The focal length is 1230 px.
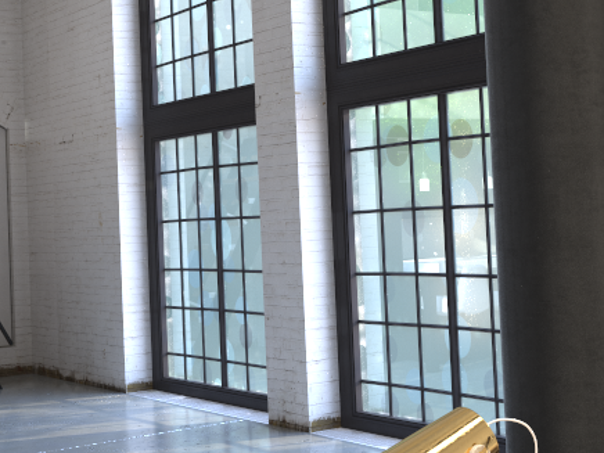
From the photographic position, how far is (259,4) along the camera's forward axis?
29.1 feet

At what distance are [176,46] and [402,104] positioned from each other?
3341 millimetres

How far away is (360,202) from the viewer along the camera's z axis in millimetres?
8442

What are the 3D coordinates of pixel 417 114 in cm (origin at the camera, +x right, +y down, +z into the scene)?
(74, -72, 785)

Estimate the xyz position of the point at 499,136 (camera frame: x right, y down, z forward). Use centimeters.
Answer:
(74, -34, 456)

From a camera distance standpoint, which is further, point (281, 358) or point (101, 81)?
point (101, 81)

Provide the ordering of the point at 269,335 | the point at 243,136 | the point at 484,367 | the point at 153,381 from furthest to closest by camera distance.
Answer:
the point at 153,381 → the point at 243,136 → the point at 269,335 → the point at 484,367

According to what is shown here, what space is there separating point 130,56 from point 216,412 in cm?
340

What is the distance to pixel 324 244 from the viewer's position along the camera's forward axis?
28.2 feet

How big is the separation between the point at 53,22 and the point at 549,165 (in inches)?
343

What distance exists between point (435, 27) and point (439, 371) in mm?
2172

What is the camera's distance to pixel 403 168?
8.00 meters

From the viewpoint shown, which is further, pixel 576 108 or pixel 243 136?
pixel 243 136

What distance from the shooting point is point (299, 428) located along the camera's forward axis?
8631 mm

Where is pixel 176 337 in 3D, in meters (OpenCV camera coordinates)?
(-1.08, 0.95, 10.94)

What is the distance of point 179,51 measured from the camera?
35.1 ft

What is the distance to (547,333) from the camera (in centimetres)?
443

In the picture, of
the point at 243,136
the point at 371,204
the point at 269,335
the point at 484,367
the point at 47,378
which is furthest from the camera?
the point at 47,378

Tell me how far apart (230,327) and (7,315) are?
3774 millimetres

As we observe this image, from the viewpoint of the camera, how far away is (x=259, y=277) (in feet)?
31.7

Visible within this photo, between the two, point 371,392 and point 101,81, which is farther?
point 101,81

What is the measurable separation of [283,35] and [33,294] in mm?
5455

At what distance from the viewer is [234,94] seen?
976 centimetres
